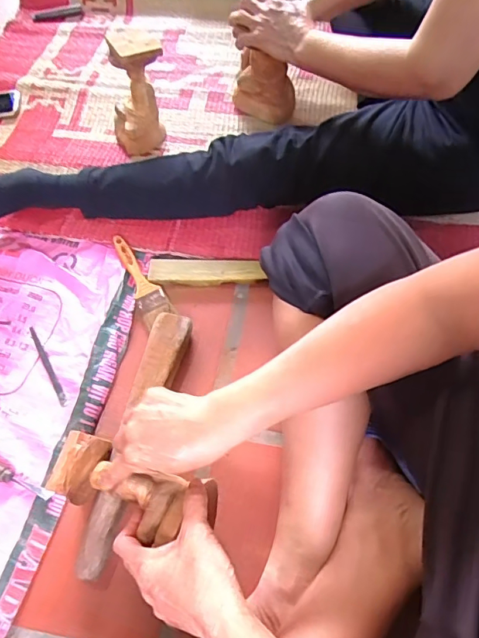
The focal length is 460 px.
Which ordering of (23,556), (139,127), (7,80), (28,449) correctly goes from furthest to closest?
(7,80), (139,127), (28,449), (23,556)

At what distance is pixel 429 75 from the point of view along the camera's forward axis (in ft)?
1.888

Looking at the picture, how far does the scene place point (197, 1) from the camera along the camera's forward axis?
108.4 cm

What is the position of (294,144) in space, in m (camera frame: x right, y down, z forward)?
(0.078, -0.250, 0.663)

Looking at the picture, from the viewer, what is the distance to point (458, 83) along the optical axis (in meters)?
0.581

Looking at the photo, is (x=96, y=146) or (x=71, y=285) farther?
(x=96, y=146)

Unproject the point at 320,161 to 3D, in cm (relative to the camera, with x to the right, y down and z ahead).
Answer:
(11.7, -23.0, 67.7)

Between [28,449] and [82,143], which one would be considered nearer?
[28,449]

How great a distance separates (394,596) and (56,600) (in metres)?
0.364

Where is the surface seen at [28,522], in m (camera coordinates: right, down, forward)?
(-0.252, 0.243, 0.554)

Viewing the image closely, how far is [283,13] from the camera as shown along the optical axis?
0.695 meters

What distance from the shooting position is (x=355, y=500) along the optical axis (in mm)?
481

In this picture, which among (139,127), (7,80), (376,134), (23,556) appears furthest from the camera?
(7,80)

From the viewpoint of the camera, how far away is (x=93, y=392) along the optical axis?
0.623 metres

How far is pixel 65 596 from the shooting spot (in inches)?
20.53

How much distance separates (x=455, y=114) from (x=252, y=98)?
38.3cm

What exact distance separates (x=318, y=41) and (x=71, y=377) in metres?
0.593

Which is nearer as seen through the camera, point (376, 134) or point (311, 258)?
point (311, 258)

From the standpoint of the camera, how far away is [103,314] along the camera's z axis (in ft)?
2.244

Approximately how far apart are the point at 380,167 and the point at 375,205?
0.724 feet

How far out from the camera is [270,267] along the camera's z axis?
1.621ft

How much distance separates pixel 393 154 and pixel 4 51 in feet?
2.927

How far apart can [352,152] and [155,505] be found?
53.4 centimetres
